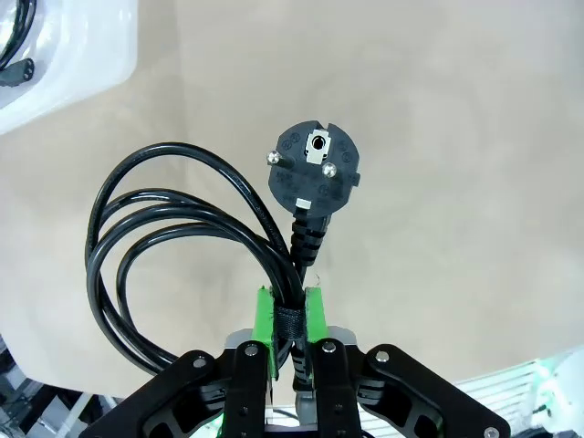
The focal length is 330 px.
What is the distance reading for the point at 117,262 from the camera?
291 mm

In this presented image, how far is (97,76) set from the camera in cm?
23.7

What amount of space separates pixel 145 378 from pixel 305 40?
0.390 metres

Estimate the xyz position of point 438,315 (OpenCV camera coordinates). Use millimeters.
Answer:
(143, 87, 289)

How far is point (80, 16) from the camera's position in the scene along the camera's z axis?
215 mm

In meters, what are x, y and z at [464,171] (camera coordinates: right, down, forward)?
(0.145, -0.045, 0.247)

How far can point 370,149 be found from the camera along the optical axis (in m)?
0.248

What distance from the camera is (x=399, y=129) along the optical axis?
24.2 centimetres

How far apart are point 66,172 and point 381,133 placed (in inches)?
11.55

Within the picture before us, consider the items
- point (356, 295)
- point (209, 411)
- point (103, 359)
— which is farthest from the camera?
point (103, 359)

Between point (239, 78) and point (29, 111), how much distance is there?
228 millimetres

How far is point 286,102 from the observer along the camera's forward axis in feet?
0.793

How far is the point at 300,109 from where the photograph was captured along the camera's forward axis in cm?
24.3

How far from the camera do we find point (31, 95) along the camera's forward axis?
0.788 feet

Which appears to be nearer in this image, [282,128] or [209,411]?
[209,411]

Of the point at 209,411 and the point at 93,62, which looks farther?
the point at 93,62

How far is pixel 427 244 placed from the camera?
0.269 metres

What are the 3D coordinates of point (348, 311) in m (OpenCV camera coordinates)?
(0.053, 0.079, 0.293)

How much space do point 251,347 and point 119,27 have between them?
0.274m

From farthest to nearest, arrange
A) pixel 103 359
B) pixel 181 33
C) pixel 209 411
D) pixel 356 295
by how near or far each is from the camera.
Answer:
pixel 103 359, pixel 356 295, pixel 181 33, pixel 209 411

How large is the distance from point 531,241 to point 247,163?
0.903ft

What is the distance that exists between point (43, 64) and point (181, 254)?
0.239 meters

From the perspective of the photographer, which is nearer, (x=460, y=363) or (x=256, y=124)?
(x=256, y=124)
